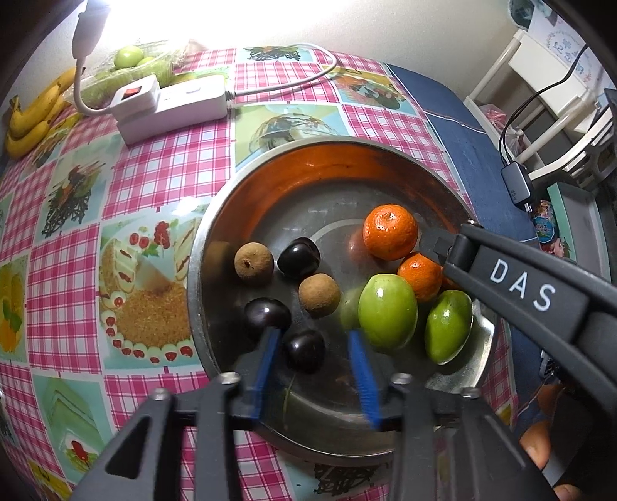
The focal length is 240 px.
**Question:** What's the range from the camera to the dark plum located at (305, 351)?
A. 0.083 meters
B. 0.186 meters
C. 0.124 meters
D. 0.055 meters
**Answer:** C

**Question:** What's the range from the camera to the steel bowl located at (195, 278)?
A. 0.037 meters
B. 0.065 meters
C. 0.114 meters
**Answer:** C

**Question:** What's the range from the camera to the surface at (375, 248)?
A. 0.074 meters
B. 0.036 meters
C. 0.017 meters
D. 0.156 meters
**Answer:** D

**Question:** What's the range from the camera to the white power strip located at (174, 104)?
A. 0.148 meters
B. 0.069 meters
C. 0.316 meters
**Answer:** A

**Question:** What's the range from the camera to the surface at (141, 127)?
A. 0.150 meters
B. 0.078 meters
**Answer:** A

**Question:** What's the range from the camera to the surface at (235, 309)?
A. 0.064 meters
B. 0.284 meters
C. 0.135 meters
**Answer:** C

